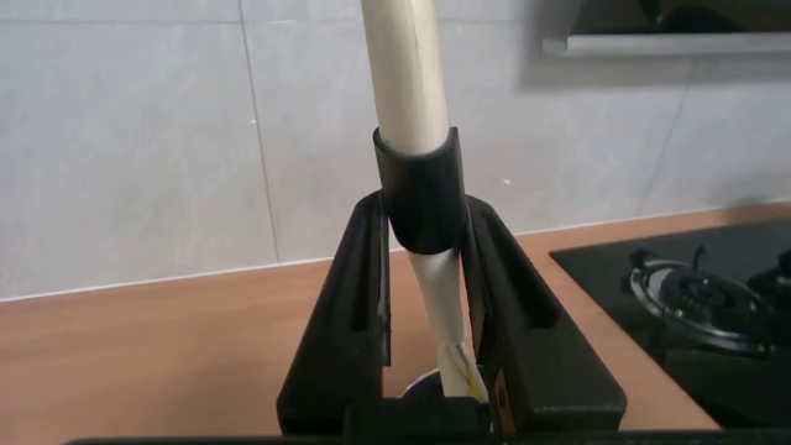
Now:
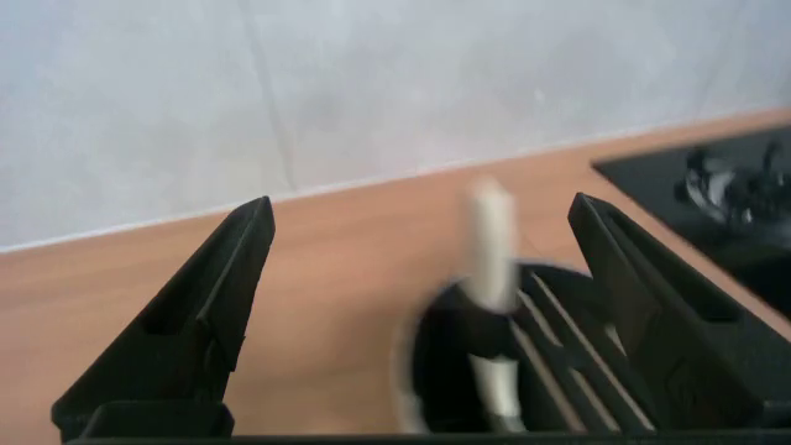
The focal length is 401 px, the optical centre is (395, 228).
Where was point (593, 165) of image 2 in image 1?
[550, 254]
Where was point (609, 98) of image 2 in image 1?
[565, 193]
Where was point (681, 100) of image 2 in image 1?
[625, 199]
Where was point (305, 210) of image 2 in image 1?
[289, 282]
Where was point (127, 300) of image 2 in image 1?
[112, 367]
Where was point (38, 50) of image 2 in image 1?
[60, 129]
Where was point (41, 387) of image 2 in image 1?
out of view
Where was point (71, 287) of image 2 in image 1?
[54, 351]
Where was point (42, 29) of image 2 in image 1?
[67, 112]
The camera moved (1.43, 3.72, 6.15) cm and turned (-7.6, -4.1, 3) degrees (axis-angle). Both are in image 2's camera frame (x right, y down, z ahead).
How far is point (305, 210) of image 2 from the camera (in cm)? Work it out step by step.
Match in image 1: (289, 282)
Lens distortion: small
Without the rotation = (289, 282) rotated by (7.6, 4.1, -3) degrees = (322, 233)
Parallax in y = 233 - 210 = 23 px
Pixels from centre = 233 - 228 = 5 px
Depth = (focal length * move down - pixels from centre * move ahead) / parallax = (401 * 3.72 - 5 * 6.15) / 23 = (1491.72 - 30.75) / 23 = 1460.97 / 23 = 63.5 cm
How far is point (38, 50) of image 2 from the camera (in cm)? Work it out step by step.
Match in image 1: (60, 129)
Lens distortion: too large to triangulate
Estimated depth: about 49.0 cm
